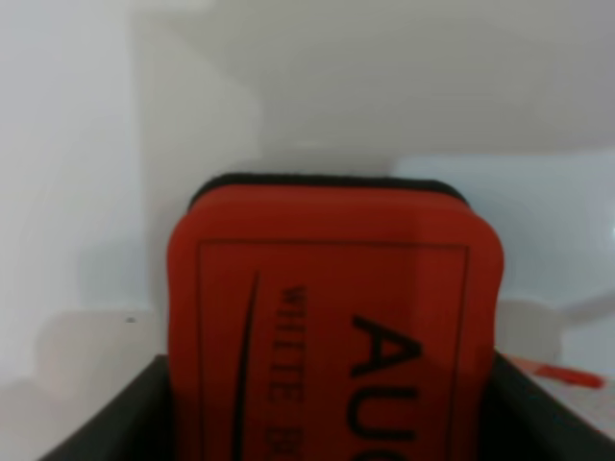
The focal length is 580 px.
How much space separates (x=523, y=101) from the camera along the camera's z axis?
110 mm

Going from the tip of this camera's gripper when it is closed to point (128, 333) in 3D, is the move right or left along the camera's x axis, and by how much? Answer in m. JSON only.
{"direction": "left", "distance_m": 0.041}

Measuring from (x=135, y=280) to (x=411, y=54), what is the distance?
0.231ft

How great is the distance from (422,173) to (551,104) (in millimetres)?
27

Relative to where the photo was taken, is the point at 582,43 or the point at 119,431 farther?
the point at 582,43

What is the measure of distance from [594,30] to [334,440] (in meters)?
0.09

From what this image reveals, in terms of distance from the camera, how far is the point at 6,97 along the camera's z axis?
10.9cm

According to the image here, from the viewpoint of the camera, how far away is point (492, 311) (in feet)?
0.32

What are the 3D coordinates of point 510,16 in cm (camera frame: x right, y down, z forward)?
(3.6, -3.8, 10.6)

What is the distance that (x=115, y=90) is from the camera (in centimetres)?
10.9

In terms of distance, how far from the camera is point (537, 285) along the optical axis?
12.2cm

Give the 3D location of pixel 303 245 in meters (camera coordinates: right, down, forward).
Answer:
(-0.001, 0.002, 0.094)

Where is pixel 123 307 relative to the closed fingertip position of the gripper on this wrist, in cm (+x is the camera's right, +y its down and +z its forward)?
(-4.1, -1.4, 0.3)

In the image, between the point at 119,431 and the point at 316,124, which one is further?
the point at 316,124

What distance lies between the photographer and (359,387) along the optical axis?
99mm

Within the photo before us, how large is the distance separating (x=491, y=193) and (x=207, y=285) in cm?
5.9

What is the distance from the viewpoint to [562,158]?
11.4cm

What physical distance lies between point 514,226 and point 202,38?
2.77 inches

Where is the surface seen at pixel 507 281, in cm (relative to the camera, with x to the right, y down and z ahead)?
(4.1, 1.0, 12.2)

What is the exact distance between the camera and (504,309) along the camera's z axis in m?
0.12

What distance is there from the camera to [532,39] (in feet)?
0.35

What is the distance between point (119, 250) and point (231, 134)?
0.03 meters

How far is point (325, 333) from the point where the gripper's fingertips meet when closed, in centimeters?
2.6
